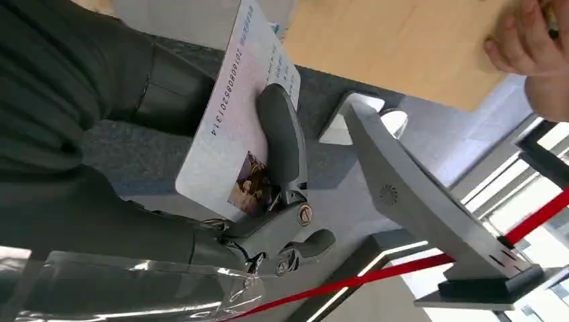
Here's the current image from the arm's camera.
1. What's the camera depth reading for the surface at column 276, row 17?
22.5 cm
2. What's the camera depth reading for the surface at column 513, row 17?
37.8 cm
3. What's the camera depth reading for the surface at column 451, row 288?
97.5 cm
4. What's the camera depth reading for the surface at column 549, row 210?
111.8 cm
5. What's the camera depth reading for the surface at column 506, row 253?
102.5 cm
